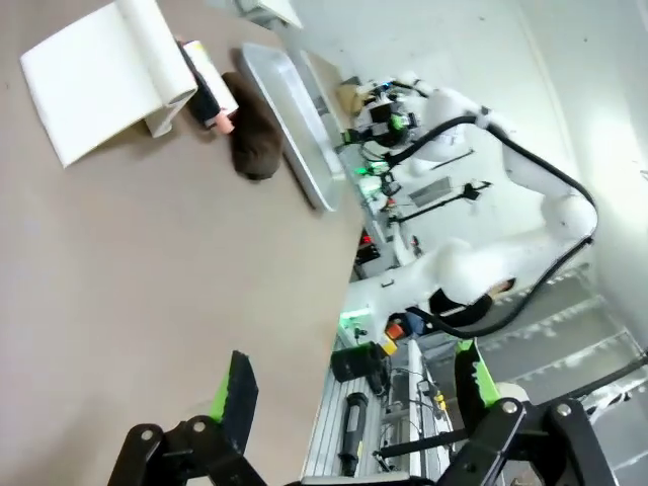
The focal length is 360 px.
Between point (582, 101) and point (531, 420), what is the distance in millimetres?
3642

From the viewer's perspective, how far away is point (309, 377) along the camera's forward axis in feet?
1.44

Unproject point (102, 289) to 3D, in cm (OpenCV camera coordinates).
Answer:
(-15.4, 1.8, 21.3)

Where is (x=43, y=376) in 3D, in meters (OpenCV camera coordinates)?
(-0.159, 0.063, 0.150)

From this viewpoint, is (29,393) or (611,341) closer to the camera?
(29,393)

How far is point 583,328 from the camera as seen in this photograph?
3214 mm

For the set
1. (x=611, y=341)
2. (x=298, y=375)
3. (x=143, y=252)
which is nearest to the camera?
(x=143, y=252)

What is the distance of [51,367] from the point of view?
0.516 ft

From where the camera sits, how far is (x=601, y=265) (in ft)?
11.06

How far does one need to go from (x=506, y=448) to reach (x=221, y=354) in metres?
0.27

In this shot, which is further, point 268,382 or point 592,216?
point 592,216

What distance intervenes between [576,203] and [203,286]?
806 millimetres

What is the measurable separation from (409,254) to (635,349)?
2.53m

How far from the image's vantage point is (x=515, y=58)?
312.7 cm

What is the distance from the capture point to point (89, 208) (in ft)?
0.72

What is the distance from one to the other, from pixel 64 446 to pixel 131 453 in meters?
0.12

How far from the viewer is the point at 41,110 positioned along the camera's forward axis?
187mm

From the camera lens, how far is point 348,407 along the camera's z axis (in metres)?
0.83

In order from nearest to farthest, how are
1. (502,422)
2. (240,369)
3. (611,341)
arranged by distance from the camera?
1. (502,422)
2. (240,369)
3. (611,341)

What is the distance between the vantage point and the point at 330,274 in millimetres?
637

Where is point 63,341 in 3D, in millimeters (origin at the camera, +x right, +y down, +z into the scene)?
(-157, 47, 171)

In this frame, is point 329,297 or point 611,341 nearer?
point 329,297

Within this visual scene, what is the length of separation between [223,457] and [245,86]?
47.4 cm
